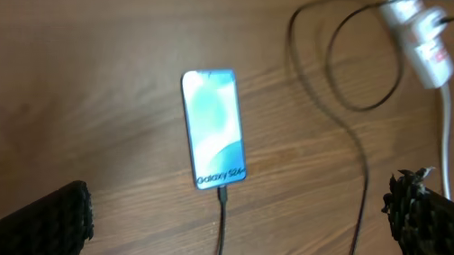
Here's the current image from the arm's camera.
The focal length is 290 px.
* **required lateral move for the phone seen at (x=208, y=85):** left
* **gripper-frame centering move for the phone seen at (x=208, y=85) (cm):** left 3.3 and down 9.5
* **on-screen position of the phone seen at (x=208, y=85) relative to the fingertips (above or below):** above
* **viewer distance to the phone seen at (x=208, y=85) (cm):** 40.4
